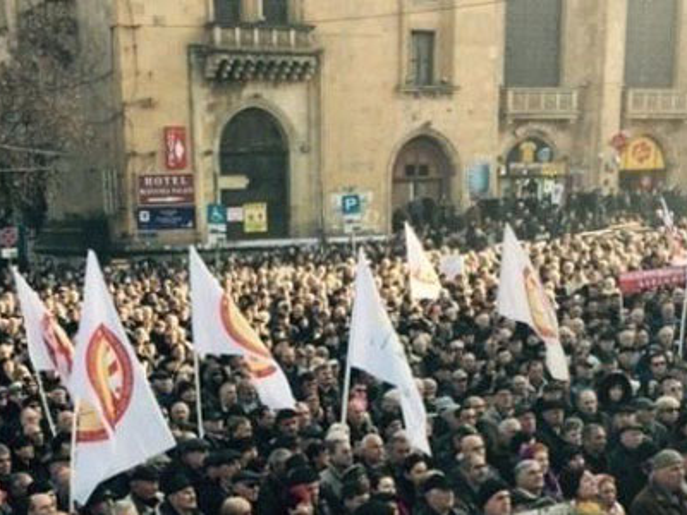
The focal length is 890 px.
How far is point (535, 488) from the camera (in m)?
5.66
